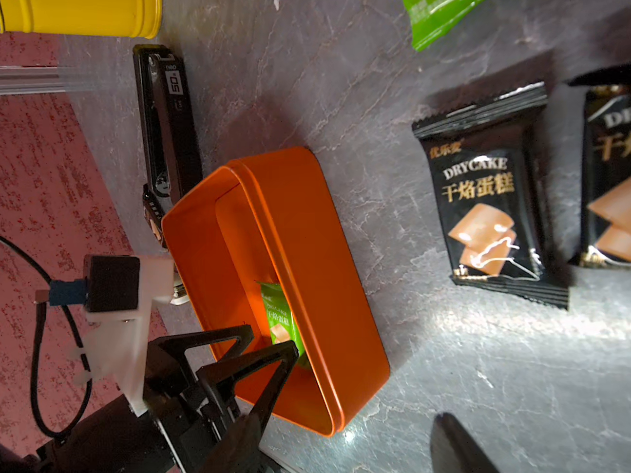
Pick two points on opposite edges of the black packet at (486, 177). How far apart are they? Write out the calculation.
Real size ≈ 8.0 cm
Edge pixels: (478, 103), (499, 291)
Size in pixels = √((499 − 478)² + (291 − 103)²) = 189 px
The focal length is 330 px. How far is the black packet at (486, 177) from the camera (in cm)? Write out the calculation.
Depth = focal length × real size / size in pixels = 330 × 8.0 / 189 = 14.0 cm
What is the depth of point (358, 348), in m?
0.23
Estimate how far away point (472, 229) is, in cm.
15.2
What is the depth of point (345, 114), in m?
0.20
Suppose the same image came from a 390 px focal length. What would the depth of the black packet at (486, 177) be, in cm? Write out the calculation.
Depth = focal length × real size / size in pixels = 390 × 8.0 / 189 = 16.5 cm
